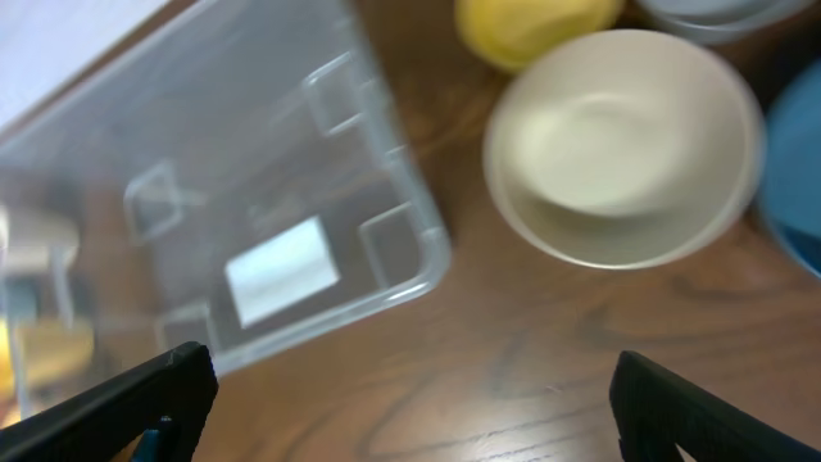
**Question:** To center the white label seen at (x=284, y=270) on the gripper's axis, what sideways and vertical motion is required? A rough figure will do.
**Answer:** Left 13 centimetres, down 15 centimetres.

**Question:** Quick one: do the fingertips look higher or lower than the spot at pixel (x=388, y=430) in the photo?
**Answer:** Higher.

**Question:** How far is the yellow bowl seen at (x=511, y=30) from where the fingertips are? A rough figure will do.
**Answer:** Roughly 37 centimetres.

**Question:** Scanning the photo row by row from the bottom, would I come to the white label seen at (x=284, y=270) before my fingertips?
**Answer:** No.

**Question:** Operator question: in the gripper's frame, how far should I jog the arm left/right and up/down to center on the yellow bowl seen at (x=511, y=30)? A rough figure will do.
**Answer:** Right 9 centimetres, up 8 centimetres.

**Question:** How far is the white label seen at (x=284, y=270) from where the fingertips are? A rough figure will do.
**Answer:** Roughly 36 centimetres.

